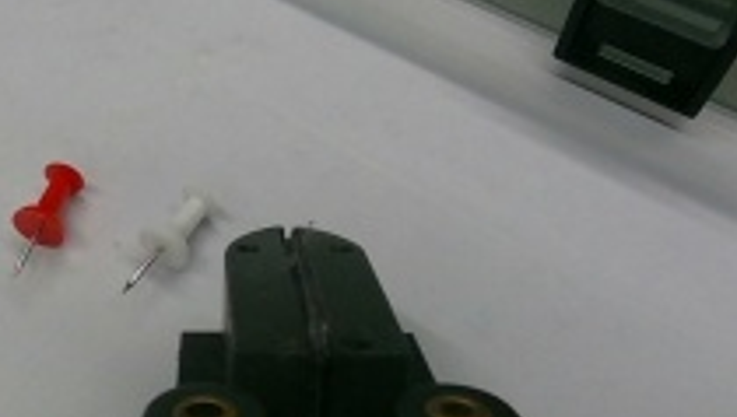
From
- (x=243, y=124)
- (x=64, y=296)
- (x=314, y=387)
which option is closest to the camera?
(x=314, y=387)

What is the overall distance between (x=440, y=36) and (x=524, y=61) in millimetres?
17

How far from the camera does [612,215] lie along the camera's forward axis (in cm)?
13.9

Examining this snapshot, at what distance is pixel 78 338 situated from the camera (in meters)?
0.12

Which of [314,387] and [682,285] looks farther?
[682,285]

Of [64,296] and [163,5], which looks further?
[163,5]

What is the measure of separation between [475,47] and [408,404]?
0.10 meters

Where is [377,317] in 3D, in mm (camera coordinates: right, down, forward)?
(1, 11, 80)

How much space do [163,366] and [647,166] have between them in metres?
0.09

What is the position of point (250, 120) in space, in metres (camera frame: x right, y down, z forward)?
(-0.023, -0.017, 0.144)

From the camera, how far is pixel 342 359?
0.07 metres

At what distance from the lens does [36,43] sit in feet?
0.50

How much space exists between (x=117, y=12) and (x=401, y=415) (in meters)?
0.12

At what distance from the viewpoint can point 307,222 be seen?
13.2cm

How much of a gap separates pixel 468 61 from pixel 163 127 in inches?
2.41

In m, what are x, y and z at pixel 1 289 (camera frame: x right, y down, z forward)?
(-0.061, 0.013, 0.119)

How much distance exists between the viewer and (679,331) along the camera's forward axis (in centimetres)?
12.7

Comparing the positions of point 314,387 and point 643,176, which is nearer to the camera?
point 314,387

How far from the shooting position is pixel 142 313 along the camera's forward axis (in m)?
0.12

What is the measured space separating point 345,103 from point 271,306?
0.07 meters

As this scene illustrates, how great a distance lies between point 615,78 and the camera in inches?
5.88

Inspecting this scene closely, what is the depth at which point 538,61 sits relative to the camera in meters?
0.16

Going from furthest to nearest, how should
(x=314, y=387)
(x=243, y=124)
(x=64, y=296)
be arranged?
(x=243, y=124)
(x=64, y=296)
(x=314, y=387)
